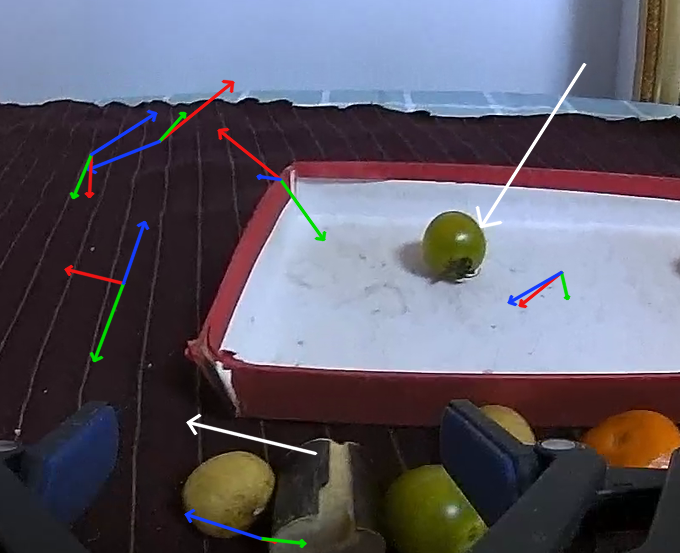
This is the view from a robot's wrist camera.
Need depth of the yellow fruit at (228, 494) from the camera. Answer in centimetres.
18.4

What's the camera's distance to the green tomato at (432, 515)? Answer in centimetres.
17.4

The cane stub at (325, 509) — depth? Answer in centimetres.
17.1

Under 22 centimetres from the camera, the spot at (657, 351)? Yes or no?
no

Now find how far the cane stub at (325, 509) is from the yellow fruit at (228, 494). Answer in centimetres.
3.3

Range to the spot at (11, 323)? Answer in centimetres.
29.3

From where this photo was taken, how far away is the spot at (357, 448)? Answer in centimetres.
19.7

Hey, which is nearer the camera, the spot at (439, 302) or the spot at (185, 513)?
spot at (185, 513)

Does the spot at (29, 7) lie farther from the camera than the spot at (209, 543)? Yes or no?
yes

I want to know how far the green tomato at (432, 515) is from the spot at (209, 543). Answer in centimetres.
7.4

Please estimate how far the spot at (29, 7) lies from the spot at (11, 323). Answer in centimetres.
86.8

